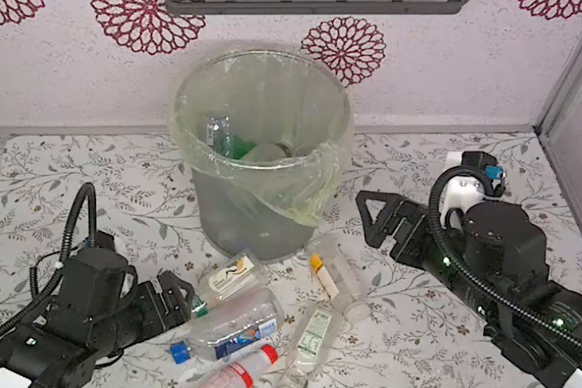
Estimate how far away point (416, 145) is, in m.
1.220
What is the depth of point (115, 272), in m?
0.625
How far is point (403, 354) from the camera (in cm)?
92.9
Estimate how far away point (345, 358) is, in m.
0.921
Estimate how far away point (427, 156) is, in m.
1.197
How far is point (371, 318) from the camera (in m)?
0.960
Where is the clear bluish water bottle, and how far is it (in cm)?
(219, 129), 93.7 cm
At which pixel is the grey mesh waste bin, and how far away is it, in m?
(262, 132), 1.056 m
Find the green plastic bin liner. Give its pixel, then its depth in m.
(275, 128), 1.054 m
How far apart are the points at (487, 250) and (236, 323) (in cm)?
50.8
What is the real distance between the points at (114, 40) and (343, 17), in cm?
43.1
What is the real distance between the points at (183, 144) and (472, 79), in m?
0.680
